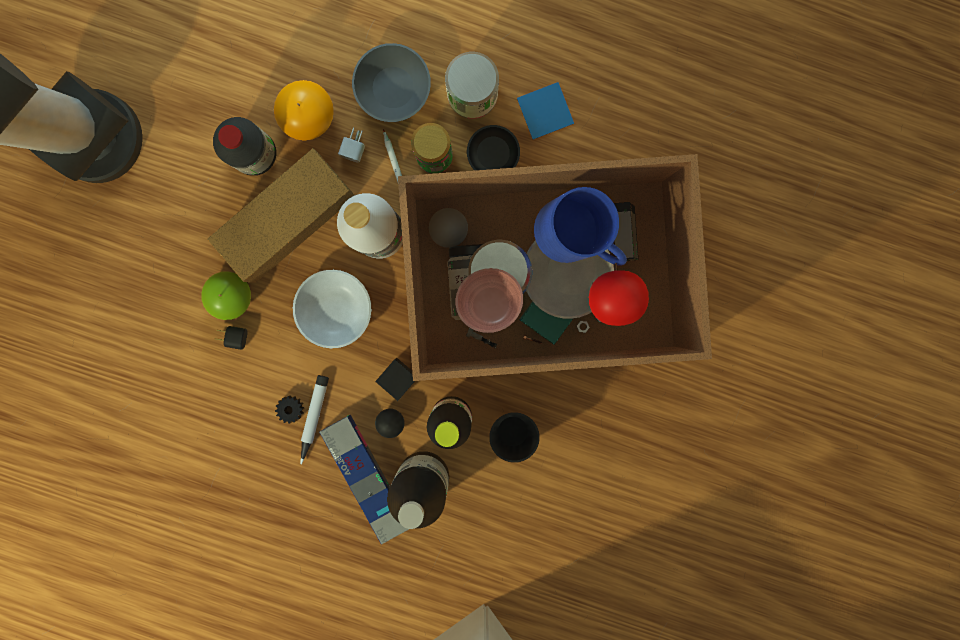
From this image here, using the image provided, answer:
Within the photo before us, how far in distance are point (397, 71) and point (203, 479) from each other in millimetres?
664

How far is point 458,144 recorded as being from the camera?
62.36 inches

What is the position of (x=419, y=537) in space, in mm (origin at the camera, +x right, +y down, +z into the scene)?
(-89, 321, 1590)

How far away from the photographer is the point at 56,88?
1447mm

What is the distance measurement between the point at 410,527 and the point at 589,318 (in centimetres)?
45.7

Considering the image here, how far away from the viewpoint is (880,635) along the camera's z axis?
1592 millimetres

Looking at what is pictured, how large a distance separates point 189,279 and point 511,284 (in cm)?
49.1

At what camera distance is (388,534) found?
1554 mm

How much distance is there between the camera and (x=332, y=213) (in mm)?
1560

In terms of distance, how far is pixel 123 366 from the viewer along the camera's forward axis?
158.7cm

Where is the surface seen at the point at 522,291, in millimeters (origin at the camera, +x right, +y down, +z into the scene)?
(57, -38, 1454)

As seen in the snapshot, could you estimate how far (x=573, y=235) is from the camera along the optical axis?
1453 mm

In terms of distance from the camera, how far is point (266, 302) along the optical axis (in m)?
1.586

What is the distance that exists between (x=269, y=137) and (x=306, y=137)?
0.062 m
